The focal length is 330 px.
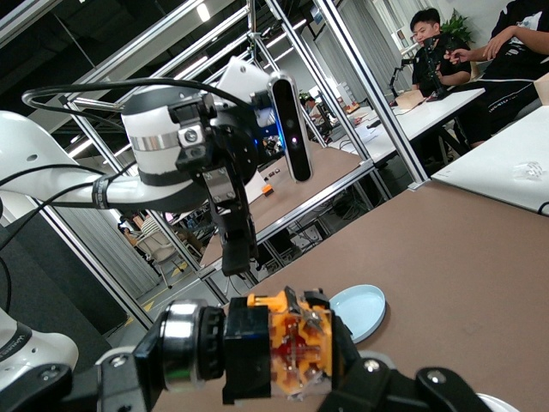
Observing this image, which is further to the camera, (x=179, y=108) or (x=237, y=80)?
(x=237, y=80)

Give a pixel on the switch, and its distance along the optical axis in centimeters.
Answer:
[287,343], 12.5 centimeters

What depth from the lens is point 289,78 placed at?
11.08 inches

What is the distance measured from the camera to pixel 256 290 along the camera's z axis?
1.259m

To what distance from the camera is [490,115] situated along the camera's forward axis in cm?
206.1

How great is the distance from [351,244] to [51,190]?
915 millimetres

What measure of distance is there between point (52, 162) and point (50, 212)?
0.894 metres

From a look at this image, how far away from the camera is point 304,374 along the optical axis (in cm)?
12.5

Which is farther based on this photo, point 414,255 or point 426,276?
point 414,255

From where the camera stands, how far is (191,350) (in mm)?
124

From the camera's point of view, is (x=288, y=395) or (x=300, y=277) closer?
(x=288, y=395)

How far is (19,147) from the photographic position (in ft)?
1.298

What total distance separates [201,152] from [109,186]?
18.6 centimetres

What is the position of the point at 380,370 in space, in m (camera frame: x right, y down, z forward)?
(0.035, 0.054, 0.110)

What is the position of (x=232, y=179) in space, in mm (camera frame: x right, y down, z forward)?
(-42, -26, 318)

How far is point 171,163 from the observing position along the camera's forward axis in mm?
335

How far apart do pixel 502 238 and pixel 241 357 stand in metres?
0.797

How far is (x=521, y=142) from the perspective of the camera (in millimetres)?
1028
